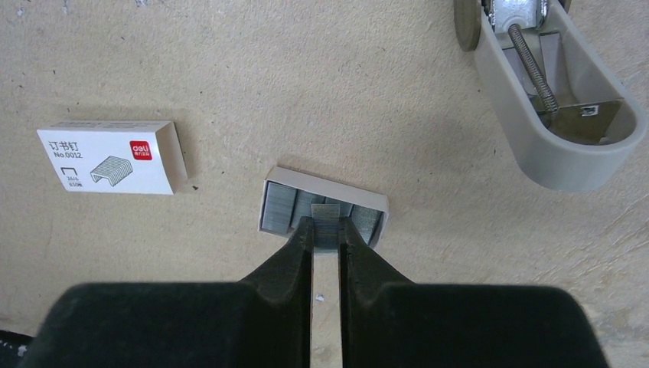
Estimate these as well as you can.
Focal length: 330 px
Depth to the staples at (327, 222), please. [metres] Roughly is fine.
0.15 m

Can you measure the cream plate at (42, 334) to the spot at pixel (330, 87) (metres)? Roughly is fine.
no cream plate in view

